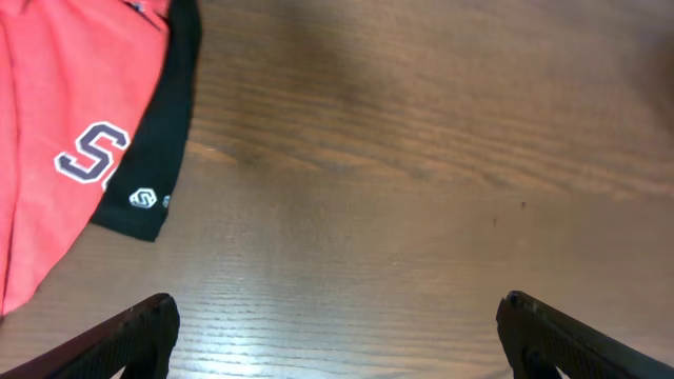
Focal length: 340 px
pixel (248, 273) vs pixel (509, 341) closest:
Pixel (509, 341).
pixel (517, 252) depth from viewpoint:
350 mm.
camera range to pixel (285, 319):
296 mm.
